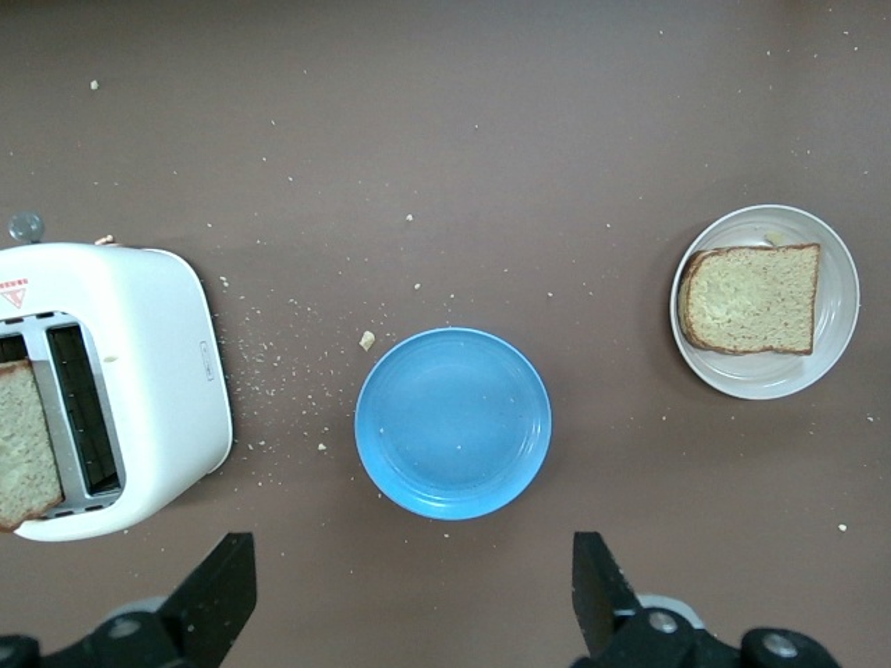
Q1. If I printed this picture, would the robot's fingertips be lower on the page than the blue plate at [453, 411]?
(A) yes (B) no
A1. (A) yes

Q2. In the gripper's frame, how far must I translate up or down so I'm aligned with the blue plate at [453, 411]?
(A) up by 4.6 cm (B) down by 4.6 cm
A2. (B) down by 4.6 cm

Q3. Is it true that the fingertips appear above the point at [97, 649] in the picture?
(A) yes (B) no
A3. (A) yes

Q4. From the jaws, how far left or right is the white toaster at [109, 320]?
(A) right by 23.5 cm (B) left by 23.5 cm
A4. (B) left by 23.5 cm

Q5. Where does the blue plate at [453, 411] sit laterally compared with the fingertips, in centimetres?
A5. right by 1.3 cm

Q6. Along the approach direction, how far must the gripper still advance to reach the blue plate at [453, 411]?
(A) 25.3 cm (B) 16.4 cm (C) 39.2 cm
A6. (C) 39.2 cm

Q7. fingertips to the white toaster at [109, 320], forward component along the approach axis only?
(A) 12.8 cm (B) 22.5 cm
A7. (B) 22.5 cm

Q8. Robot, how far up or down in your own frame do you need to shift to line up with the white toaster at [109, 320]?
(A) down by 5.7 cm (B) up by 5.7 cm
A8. (B) up by 5.7 cm

